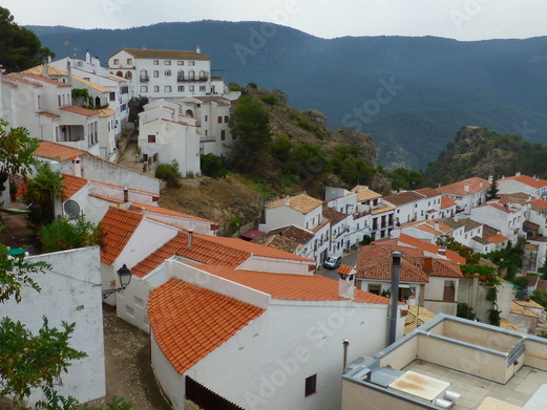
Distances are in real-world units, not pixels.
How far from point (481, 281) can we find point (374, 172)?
33243mm

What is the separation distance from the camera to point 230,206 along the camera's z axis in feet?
143

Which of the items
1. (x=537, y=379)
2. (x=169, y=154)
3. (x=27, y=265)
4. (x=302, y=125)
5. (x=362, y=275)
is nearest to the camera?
(x=27, y=265)

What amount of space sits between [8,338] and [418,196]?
63882 mm

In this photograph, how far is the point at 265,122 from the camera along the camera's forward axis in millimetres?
52967

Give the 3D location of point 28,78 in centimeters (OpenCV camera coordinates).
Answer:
(-1364, -707, 3085)

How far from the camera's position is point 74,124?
3227 cm

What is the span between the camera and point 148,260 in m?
17.2

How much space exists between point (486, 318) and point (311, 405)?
27.3 meters

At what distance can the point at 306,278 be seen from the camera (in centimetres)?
1697

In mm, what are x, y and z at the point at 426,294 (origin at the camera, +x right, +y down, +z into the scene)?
(9135, 5397, 35470)

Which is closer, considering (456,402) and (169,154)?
(456,402)

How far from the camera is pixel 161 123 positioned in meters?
42.6

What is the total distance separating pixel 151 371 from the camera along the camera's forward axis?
41.5ft

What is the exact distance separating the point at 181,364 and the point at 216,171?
37.5 meters

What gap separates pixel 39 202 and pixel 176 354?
5048 mm

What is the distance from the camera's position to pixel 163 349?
11266mm

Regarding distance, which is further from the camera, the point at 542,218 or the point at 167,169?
the point at 542,218

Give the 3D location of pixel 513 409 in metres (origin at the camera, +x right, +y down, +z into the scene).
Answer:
(3.22, 2.77, 8.03)

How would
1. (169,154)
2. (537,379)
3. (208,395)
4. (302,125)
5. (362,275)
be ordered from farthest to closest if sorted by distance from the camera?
1. (302,125)
2. (169,154)
3. (362,275)
4. (537,379)
5. (208,395)

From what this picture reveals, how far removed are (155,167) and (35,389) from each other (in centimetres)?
3271

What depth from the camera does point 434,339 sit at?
13.1 meters

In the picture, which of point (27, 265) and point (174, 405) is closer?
point (27, 265)
